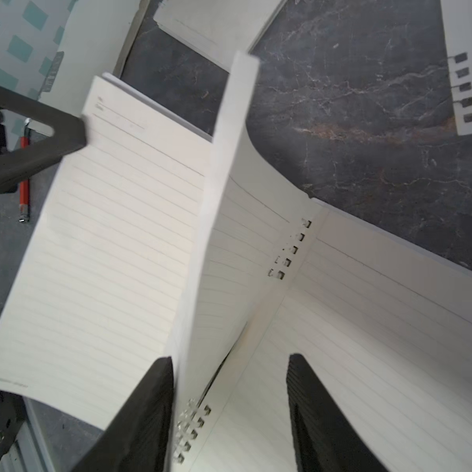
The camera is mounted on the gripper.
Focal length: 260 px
Q: I'm trying to figure out where the notebook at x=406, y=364 is compared to the tips of the gripper fingers. Can you give me x, y, z in cm? The axes follow the camera: x right, y down, z forward.
A: (9.9, 2.0, 5.2)
Q: In the camera's frame, with x right, y down, z forward, what is the (x, y, z) position of the lined page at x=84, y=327 in cm?
A: (-10.2, 6.4, 18.5)
